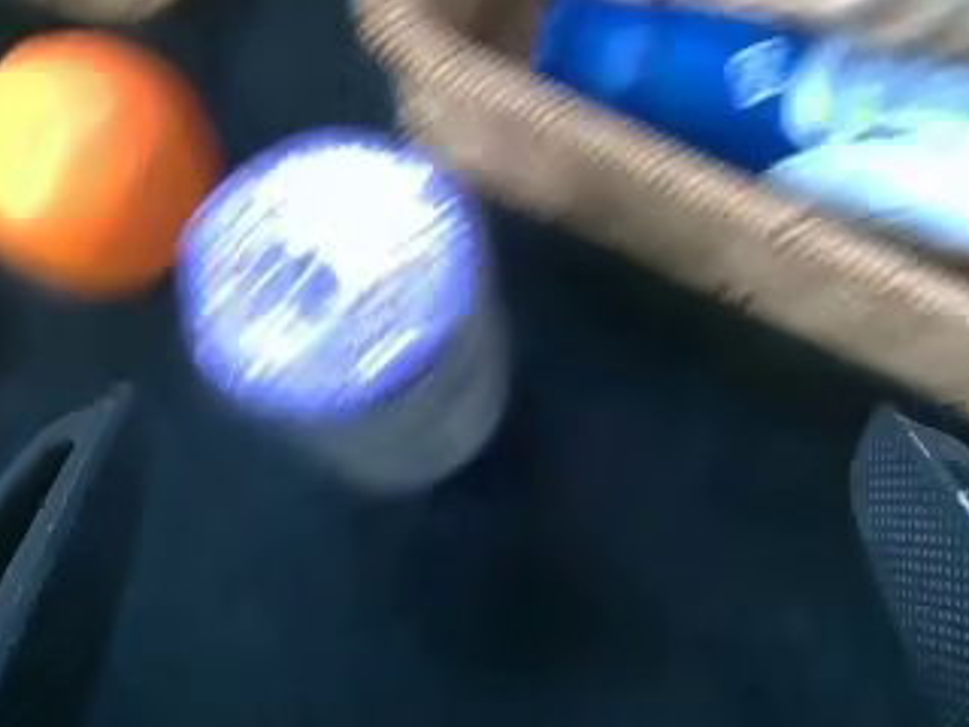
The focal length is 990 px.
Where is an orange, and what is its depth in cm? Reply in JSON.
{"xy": [80, 165], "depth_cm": 27.9}
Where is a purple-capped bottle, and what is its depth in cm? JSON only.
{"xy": [334, 274], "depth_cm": 20.6}
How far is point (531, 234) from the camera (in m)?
0.319
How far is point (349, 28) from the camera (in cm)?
33.9
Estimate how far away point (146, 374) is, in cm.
33.6
